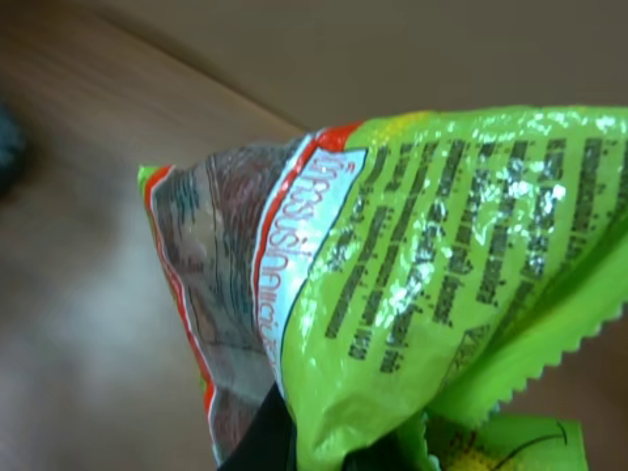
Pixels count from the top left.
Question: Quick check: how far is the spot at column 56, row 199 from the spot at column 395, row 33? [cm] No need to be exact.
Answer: 46 cm.

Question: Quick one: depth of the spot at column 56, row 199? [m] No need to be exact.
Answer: 0.55 m.

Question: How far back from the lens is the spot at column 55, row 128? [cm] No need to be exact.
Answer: 60 cm.

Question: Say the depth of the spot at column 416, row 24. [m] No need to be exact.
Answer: 0.42 m.

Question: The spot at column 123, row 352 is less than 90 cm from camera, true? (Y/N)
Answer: Y.

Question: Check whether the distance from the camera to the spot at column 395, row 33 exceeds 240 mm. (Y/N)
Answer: Y.

